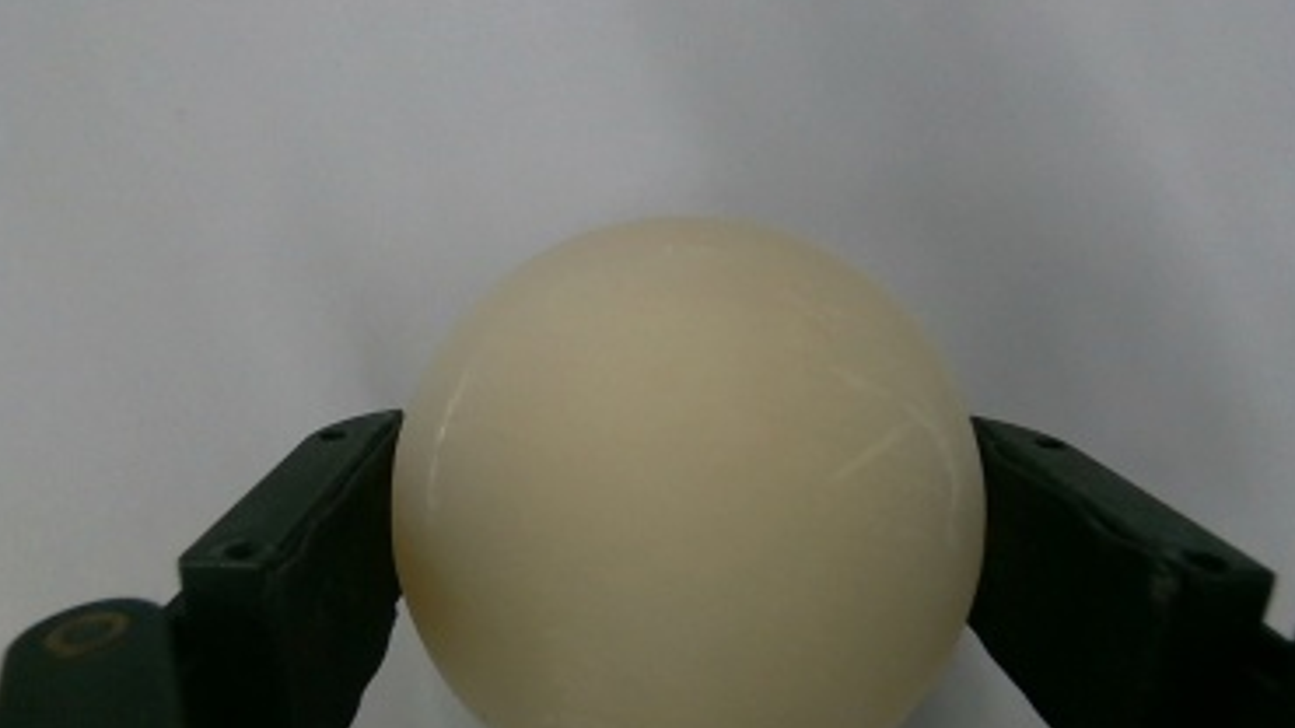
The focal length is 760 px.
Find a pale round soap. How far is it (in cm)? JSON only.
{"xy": [691, 477], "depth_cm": 7.3}
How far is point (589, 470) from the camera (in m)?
0.074
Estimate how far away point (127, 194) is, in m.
0.114
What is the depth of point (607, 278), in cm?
7.7
